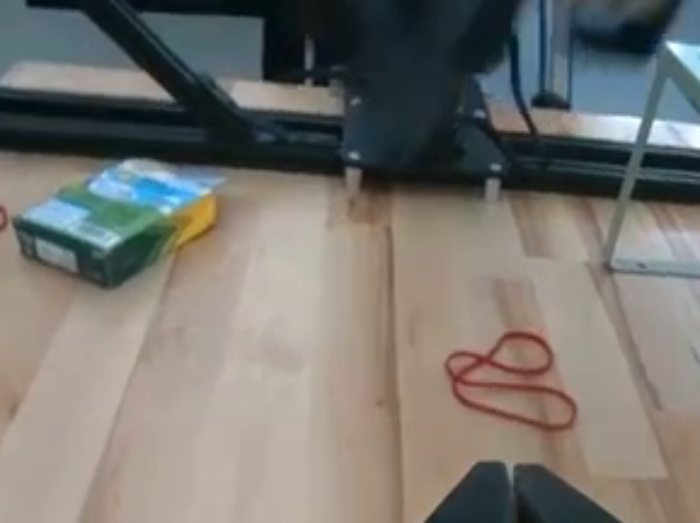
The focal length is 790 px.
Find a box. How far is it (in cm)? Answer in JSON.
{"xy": [122, 219], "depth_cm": 47.0}
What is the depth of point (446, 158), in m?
0.605
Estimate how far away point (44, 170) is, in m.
0.561
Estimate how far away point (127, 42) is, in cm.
54.0
